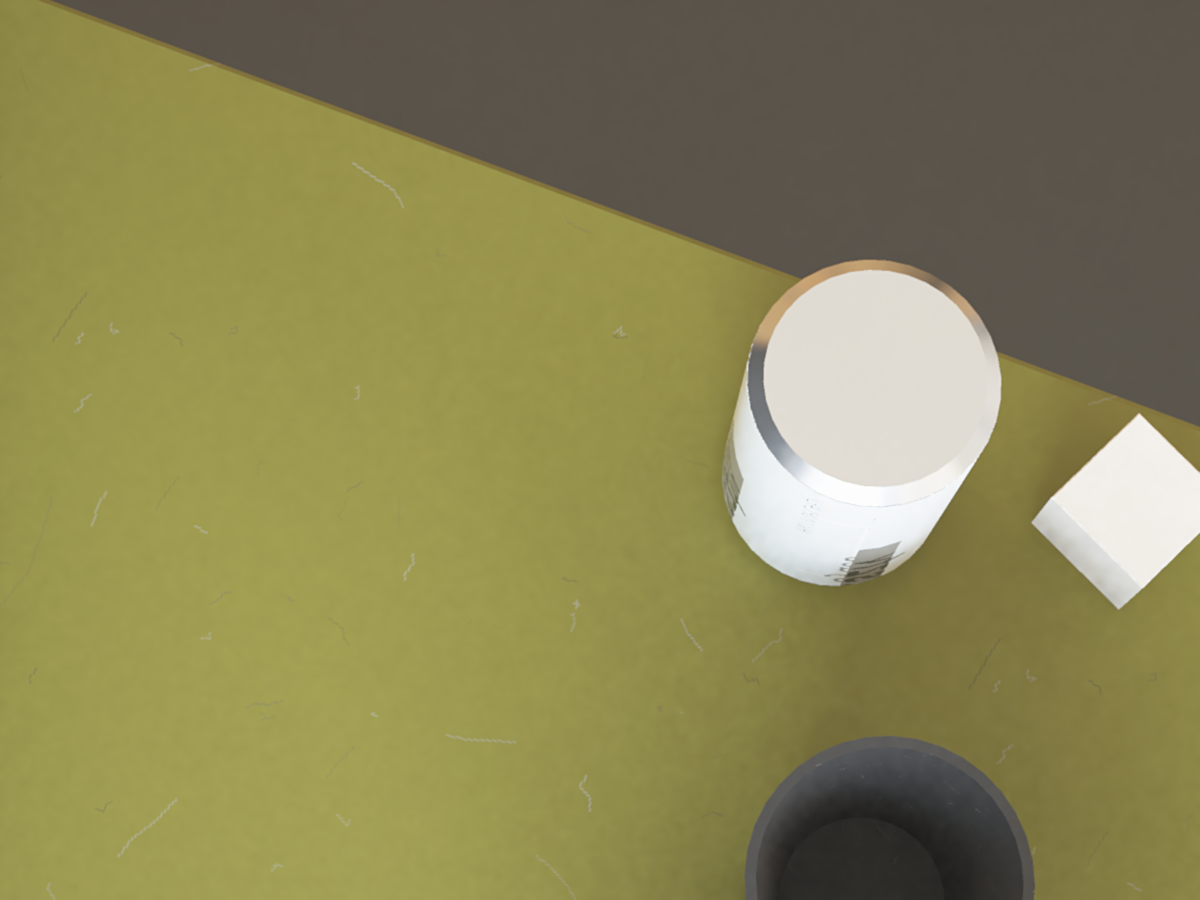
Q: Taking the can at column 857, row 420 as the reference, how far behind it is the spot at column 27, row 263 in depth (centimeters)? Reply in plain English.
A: The gap is 13.3 cm.
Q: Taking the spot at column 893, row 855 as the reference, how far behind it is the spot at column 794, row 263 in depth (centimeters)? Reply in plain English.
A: The gap is 79.1 cm.
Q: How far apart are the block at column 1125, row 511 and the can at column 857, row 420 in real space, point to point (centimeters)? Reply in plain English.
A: It comes to 12.1 cm.
